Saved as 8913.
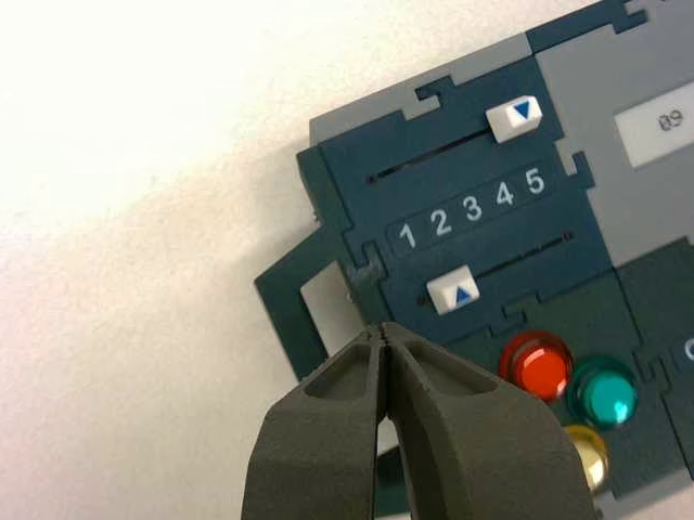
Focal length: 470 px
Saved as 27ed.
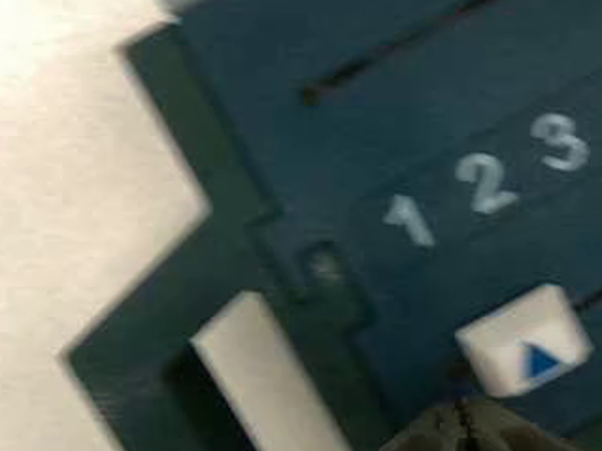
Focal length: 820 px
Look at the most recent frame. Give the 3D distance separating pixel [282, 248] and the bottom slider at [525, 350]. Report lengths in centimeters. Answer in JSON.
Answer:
{"answer_cm": 5}
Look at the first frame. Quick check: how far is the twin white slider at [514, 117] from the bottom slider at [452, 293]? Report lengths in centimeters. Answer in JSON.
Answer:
{"answer_cm": 7}
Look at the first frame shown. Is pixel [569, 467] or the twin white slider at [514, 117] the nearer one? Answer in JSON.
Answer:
{"answer": "pixel [569, 467]"}
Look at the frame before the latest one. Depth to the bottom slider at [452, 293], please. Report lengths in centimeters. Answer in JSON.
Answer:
{"answer_cm": 19}
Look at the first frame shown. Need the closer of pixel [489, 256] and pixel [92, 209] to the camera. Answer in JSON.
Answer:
{"answer": "pixel [489, 256]"}
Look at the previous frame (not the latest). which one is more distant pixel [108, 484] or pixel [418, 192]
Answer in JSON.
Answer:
{"answer": "pixel [108, 484]"}
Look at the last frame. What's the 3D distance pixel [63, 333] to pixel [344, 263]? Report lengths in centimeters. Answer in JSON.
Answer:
{"answer_cm": 13}
